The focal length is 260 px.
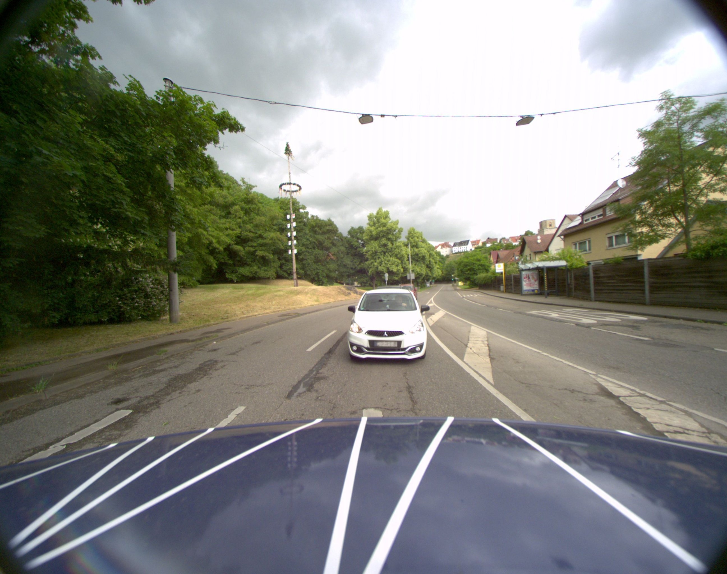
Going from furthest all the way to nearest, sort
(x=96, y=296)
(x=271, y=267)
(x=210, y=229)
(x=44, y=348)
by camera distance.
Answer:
(x=271, y=267) → (x=210, y=229) → (x=96, y=296) → (x=44, y=348)

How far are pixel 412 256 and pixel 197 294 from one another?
161 feet

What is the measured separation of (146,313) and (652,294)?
2156 centimetres

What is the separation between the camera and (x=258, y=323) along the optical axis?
1183cm

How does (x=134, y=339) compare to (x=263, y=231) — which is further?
(x=263, y=231)

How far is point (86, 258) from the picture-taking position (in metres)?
6.64

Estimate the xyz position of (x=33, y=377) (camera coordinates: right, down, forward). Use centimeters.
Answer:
(-659, 175, 508)

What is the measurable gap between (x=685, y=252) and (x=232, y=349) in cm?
1663

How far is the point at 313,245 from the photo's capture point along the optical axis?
51.7 m

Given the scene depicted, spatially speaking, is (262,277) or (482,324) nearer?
(482,324)

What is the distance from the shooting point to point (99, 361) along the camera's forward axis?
243 inches

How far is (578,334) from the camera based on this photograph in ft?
26.5

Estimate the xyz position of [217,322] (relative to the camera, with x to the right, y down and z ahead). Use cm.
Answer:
(-667, 149, 1155)

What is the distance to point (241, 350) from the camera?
23.3ft

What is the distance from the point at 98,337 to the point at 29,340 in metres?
1.60

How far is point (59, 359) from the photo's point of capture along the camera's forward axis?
20.1 feet

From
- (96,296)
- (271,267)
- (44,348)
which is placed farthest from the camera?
(271,267)

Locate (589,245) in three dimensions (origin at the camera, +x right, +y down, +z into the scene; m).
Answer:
(24.06, -4.71, 27.37)

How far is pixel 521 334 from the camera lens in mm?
8176

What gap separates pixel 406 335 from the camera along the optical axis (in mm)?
4798

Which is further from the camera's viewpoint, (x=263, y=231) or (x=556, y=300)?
(x=263, y=231)

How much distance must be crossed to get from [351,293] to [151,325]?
21021 mm

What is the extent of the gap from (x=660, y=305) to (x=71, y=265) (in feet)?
68.3
